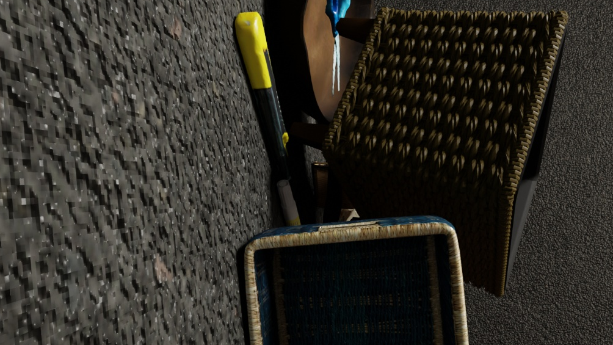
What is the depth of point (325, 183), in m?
0.744
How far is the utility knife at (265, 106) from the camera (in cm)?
47.1
